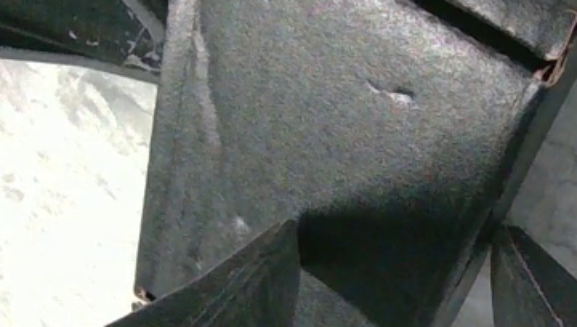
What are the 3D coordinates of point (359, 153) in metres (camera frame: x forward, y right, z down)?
(0.132, 0.014, -0.002)

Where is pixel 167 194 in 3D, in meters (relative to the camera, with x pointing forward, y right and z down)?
(0.175, -0.028, 0.007)

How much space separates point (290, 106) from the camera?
0.139 m

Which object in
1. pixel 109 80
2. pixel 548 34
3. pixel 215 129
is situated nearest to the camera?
pixel 548 34

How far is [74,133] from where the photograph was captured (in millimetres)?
251

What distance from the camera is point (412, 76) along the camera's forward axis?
118mm

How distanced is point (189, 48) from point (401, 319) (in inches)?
2.81

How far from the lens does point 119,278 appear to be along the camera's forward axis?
268 millimetres

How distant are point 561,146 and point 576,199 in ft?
0.038

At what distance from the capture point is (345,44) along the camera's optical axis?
0.125 m

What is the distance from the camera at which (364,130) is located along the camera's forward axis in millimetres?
129

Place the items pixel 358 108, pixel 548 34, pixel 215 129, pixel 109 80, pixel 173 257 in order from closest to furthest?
1. pixel 548 34
2. pixel 358 108
3. pixel 215 129
4. pixel 173 257
5. pixel 109 80

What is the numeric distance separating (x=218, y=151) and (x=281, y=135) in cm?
1.9

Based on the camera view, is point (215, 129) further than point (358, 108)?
Yes

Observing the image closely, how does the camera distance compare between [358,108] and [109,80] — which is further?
[109,80]

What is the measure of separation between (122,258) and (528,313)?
0.191m

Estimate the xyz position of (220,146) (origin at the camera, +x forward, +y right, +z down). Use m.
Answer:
(0.157, -0.014, -0.004)

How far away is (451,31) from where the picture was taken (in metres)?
0.110

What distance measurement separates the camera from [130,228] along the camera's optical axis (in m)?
0.250

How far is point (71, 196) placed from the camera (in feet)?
0.880

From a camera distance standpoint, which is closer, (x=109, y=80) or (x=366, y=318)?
(x=366, y=318)

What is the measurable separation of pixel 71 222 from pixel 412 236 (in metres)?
0.177

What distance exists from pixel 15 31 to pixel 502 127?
125mm
